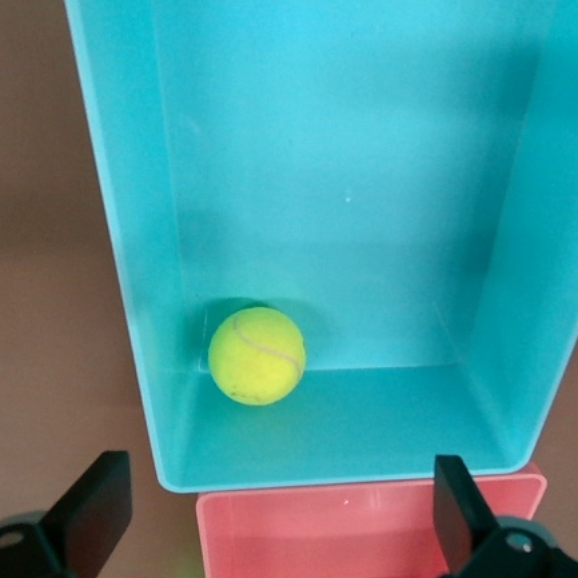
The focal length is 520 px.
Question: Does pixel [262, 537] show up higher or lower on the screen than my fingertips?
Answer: lower

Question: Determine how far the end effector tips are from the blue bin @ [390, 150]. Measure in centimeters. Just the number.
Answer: 21.5

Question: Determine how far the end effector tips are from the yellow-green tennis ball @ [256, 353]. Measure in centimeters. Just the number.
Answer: 16.0

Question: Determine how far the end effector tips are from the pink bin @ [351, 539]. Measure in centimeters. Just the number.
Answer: 42.5

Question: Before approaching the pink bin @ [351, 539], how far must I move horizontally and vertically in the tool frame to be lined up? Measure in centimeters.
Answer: right by 4.6 and down by 25.2

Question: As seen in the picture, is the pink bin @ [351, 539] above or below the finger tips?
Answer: below

